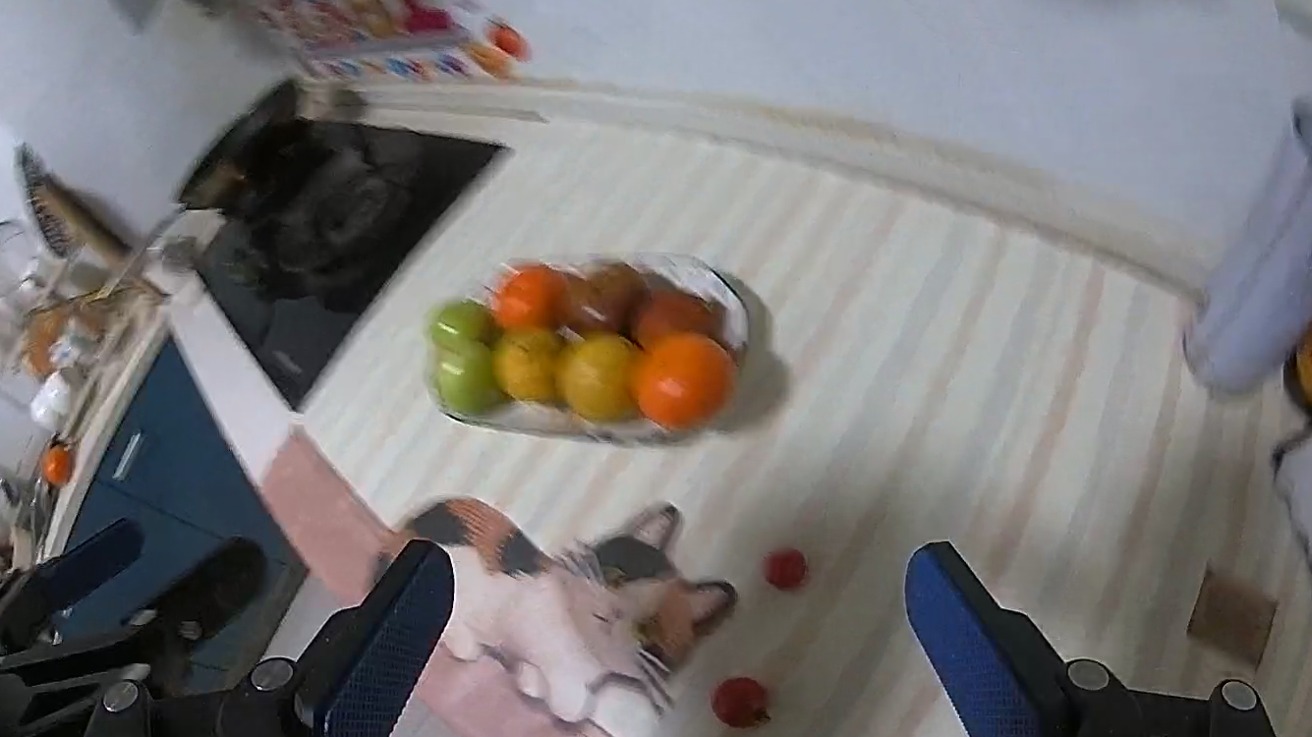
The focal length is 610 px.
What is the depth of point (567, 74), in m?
0.618
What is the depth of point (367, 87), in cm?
90.7
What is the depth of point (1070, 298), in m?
0.388
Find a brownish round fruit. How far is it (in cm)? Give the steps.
Location: (672, 312)
Edge pixels: (633, 324), (719, 311)
Size in the image = √((719 - 633)² + (324 - 311)²) = 87 px
Physical size ≈ 6.1 cm
Depth = focal length · physical size / size in the image = 610 · 6.1 / 87 = 42.8 cm
